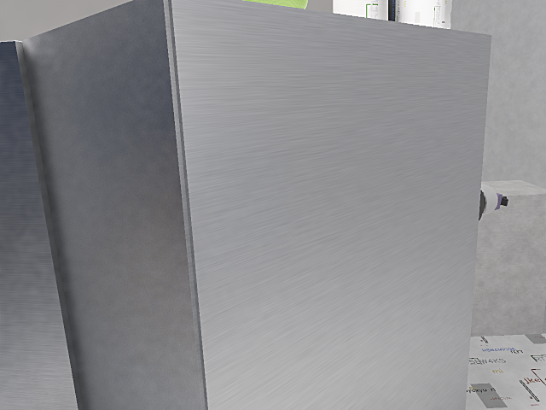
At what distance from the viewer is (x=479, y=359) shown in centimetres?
104.4

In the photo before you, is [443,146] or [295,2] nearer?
[295,2]

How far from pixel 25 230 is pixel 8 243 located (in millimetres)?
28

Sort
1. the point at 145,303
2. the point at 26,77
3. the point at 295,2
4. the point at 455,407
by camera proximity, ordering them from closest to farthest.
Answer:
the point at 145,303 < the point at 295,2 < the point at 26,77 < the point at 455,407

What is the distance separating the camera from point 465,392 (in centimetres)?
71.6

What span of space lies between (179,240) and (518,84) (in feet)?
11.203

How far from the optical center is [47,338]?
1.721 ft

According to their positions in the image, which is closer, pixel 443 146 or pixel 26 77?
pixel 26 77

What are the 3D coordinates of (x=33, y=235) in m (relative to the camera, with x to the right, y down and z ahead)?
(-0.262, 0.033, 0.493)

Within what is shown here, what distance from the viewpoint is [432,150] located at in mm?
522

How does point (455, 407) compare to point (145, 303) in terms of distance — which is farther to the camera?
point (455, 407)

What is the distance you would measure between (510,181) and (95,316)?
8.329 feet

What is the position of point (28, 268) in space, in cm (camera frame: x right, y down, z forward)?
(-27.4, 7.1, 50.5)

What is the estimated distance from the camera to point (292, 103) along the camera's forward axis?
1.144 feet

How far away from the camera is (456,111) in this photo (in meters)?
0.551

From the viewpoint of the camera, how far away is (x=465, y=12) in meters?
3.356

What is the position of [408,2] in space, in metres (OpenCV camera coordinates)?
(0.163, -0.245, 0.544)

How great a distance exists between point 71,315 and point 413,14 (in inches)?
21.12

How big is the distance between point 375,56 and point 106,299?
340 mm

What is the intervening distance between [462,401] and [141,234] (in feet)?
2.020

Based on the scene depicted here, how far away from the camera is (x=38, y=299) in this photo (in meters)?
0.513

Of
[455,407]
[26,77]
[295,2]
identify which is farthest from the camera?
[455,407]

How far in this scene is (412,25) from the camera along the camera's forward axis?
453 millimetres
